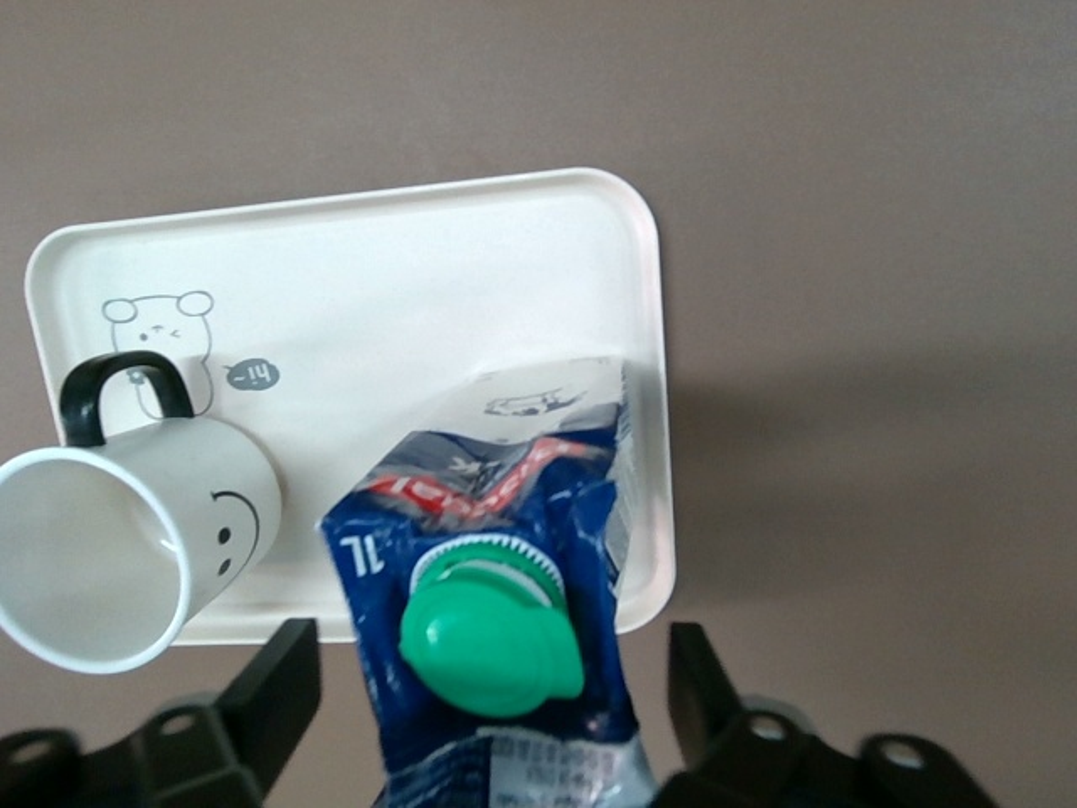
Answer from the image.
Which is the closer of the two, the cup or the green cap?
the green cap

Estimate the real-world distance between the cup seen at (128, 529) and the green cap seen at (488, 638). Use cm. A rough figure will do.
approximately 29cm

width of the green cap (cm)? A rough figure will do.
approximately 3cm

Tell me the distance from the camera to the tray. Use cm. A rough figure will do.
approximately 32cm

